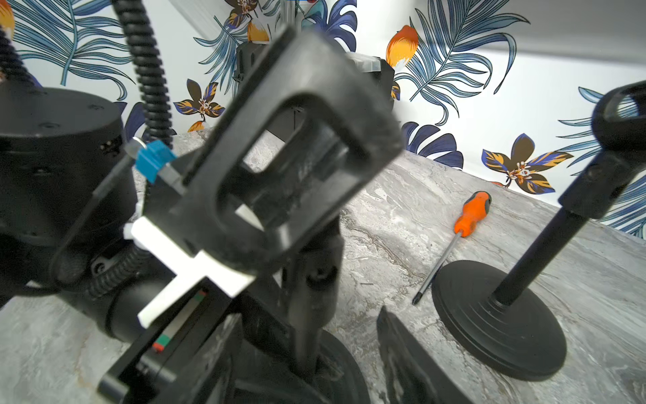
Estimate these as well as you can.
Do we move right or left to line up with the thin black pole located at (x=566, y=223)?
Confirmed: right.
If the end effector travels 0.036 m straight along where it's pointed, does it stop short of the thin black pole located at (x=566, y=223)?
yes
